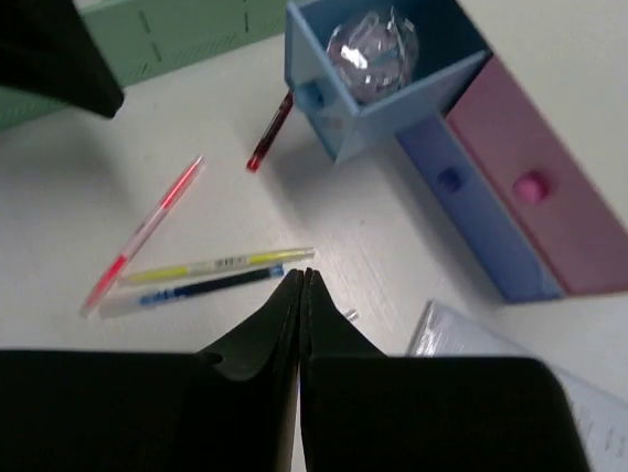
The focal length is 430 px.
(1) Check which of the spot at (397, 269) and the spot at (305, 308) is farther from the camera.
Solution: The spot at (397, 269) is further away.
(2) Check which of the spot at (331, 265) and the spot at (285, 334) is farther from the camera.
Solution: The spot at (331, 265) is further away.
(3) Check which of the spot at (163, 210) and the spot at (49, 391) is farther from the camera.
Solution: The spot at (163, 210) is further away.
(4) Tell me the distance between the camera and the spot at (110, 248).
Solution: Around 34.3 centimeters.
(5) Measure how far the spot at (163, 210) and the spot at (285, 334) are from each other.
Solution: Best guess: 28.7 centimeters.
